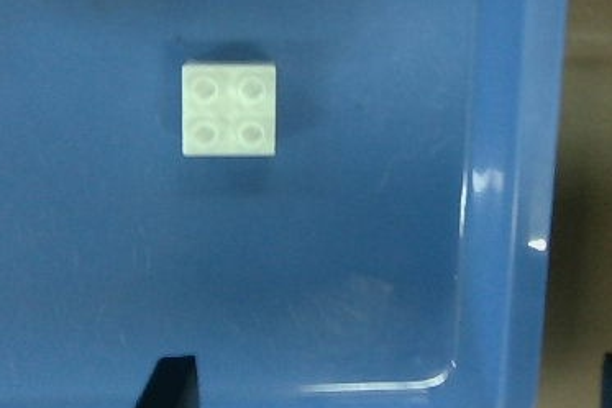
Input: How far does the camera sit from the block located at (x=227, y=97)? Answer in mm. Reply in plain English.
Output: I'd estimate 261 millimeters.
Input: In the wrist-mounted camera's picture, how far above or below the tool's aim does the block located at (x=227, y=97) appear? Answer in mm. Reply in plain English.
Output: A correction of 47 millimeters up.
Input: Should the hand be moved left or right to match up with the block located at (x=227, y=97)? Reply in plain English.
Output: left
